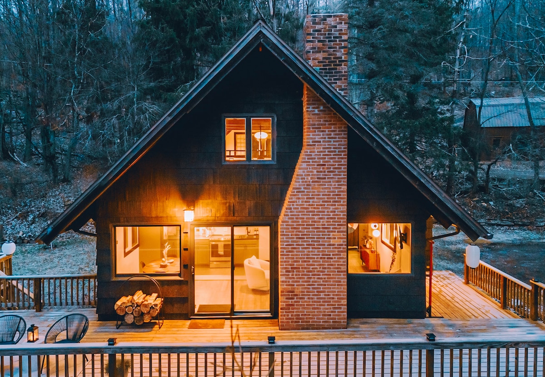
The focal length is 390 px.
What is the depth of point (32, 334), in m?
6.613
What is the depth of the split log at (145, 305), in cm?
786.3
